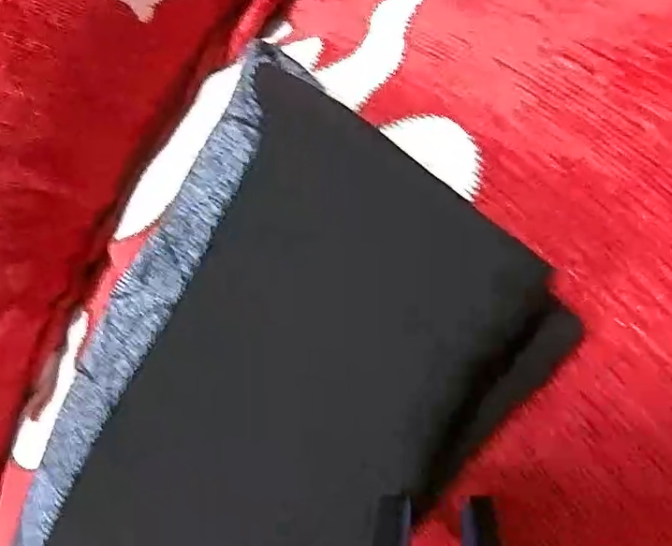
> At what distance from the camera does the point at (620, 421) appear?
10.8 centimeters, roughly.
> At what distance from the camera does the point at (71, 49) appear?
21.2 centimeters, roughly.
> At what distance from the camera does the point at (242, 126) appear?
19.2 centimeters, roughly.
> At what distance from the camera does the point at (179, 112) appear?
27.4 centimeters, roughly.
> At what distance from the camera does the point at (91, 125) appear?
24.7 centimeters, roughly.
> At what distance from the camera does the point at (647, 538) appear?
9.7 centimeters, roughly.
